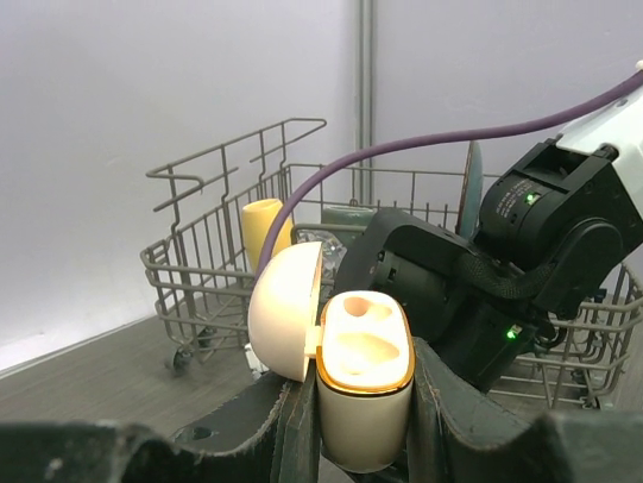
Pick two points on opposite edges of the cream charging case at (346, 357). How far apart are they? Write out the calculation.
True size: about 5.1 cm
Opposite edges: (274, 256), (404, 437)
Apparent size = sqrt((404 - 274)^2 + (437 - 256)^2) = 223 px
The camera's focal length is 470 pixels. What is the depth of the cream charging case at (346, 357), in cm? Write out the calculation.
Distance = focal length * true size / apparent size = 470 * 5.1 / 223 = 10.7 cm
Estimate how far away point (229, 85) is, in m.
0.722
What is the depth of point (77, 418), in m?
0.478
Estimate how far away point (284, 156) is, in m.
0.828
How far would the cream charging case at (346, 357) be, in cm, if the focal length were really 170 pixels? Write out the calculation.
Distance = focal length * true size / apparent size = 170 * 5.1 / 223 = 3.9 cm
